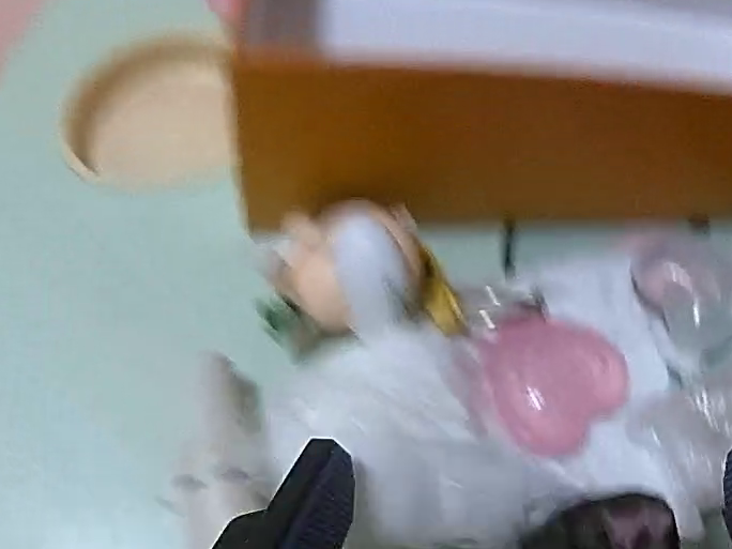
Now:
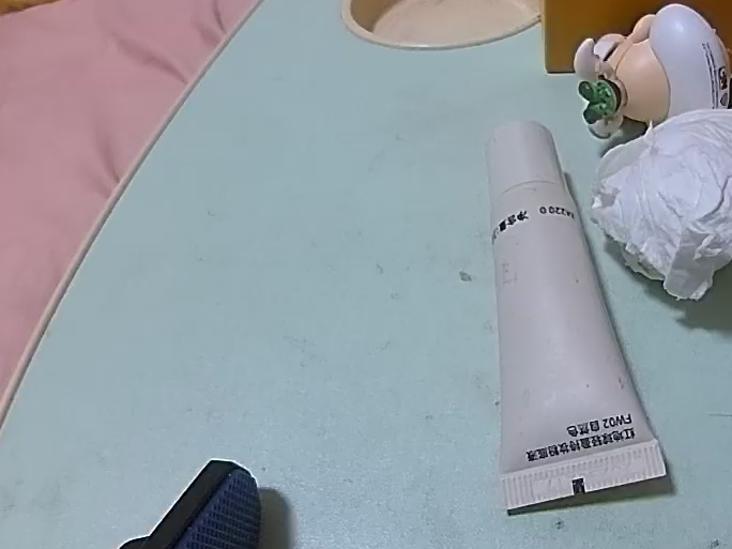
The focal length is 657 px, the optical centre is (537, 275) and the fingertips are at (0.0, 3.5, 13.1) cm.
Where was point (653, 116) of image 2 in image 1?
[337, 329]
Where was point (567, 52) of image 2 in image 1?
[267, 220]
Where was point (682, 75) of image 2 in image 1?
[361, 302]
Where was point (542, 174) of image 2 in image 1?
[217, 430]
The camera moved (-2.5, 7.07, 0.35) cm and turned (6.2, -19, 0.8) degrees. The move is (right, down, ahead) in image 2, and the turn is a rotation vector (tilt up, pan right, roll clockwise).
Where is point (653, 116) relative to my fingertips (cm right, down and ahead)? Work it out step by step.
In image 1: (337, 329)
Lens distortion: small
Corrected for the turn = (337, 329) rotated by (-6.2, 19, -0.8) degrees = (561, 399)
Shift in y = 399 - 116 = 283 px
Pixels from centre = 399 - 275 = 124 px
Depth = (focal length × move down - pixels from centre × move ahead) / shift = (657 × 7.07 - 124 × 0.35) / 283 = (4644.99 - 43.4) / 283 = 4601.59 / 283 = 16.3 cm
Right of the camera ≈ 3.0 cm
Down from the camera ≈ -4.1 cm
From the fingertips = (right, down, depth) - fingertips = (3.0, -4.1, 16.3) - (0.0, 3.5, 13.1) = (3.0, -7.6, 3.2) cm
If I closed now, would that point be between the fingertips? no
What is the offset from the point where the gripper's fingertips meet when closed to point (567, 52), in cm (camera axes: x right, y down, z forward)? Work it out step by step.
In image 1: (267, 220)
Lens distortion: significant, but it mostly cancels in the depth
Corrected for the turn = (267, 220) rotated by (-6.2, 19, -0.8) degrees = (499, 295)
Shift in y = 295 - 52 = 243 px
Pixels from centre = 295 - 275 = 20 px
Depth = (focal length × move down - pixels from centre × move ahead) / shift = (657 × 7.07 - 20 × 0.35) / 243 = (4644.99 - 7) / 243 = 4637.99 / 243 = 19.1 cm
Right of the camera ≈ 0.9 cm
Down from the camera ≈ -6.7 cm
From the fingertips = (right, down, depth) - fingertips = (0.9, -6.7, 19.1) - (0.0, 3.5, 13.1) = (0.9, -10.2, 6.0) cm
If I closed now, would that point be between the fingertips? no
